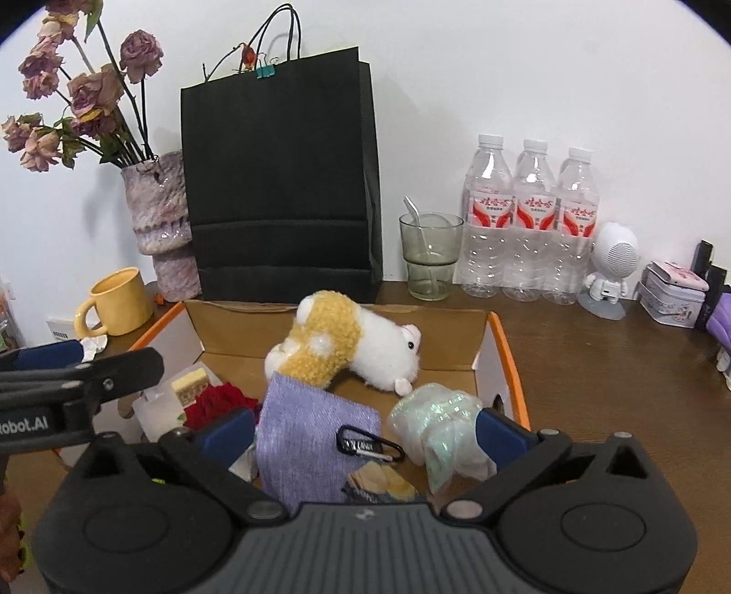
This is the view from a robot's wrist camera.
[INFO] estimated depth of the surface at x=203, y=555 (meters): 0.04
[INFO] sensor-to-surface at x=111, y=154 distance (meters): 0.36
[INFO] the surface at x=353, y=361 depth from viewpoint (meters): 0.28
[INFO] depth to the surface at x=419, y=114 (meters): 0.39
[INFO] the surface at x=303, y=158 distance from viewpoint (meters): 0.35
[INFO] the surface at x=142, y=269 observed depth (meters): 0.62
[INFO] the surface at x=639, y=279 range from camera (meters): 0.44
